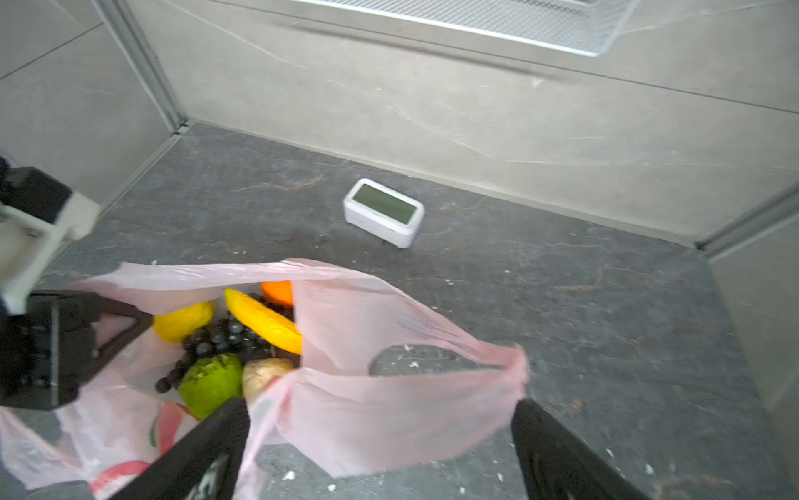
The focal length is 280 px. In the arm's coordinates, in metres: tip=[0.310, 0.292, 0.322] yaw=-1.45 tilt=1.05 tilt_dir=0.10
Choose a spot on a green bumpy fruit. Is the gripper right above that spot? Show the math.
Green bumpy fruit: pixel (209, 386)
Where the gripper would land: (366, 436)
Error right in the picture ≈ -0.181 m
Error up in the picture ≈ 0.045 m
Picture right, in the arm's axes = (cos(yaw), sin(yaw)) = (cos(-1.45), sin(-1.45)) = (0.121, -0.993)
Picture up, in the arm's axes = (-sin(yaw), cos(yaw)) = (0.993, 0.121)
Move = error right · picture right + error up · picture up = -0.181 · (0.121, -0.993) + 0.045 · (0.993, 0.121) = (0.023, 0.185) m
New position = tip + move = (0.310, 0.292) + (0.023, 0.185) = (0.333, 0.477) m
Distance to move = √(0.023² + 0.185²) = 0.186 m
Lined up (within 0.02 m)? 0.186 ≥ 0.02, so no
